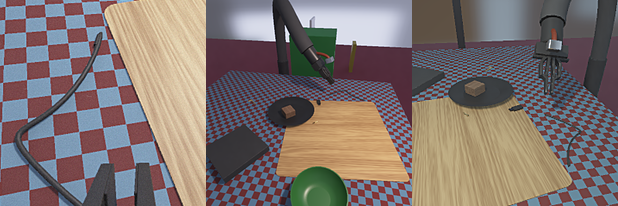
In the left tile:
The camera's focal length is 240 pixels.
Along the camera's viewing axis, the spot at (x=200, y=48) is 26.0cm out.
In this image, the depth of the spot at (x=203, y=16) is roughly 28.6cm.
Of the spot at (x=47, y=3) and the spot at (x=28, y=203), the one nearer the lens is the spot at (x=28, y=203).
The spot at (x=14, y=103) sits 23.7cm from the camera.
The distance of the spot at (x=203, y=16) from the spot at (x=47, y=3) is about 18.9cm.
The spot at (x=200, y=48) lies at a distance from the spot at (x=14, y=103) of about 20.2cm.
